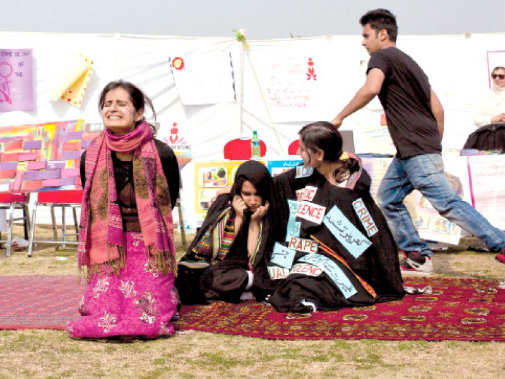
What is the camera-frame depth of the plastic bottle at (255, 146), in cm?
667.2
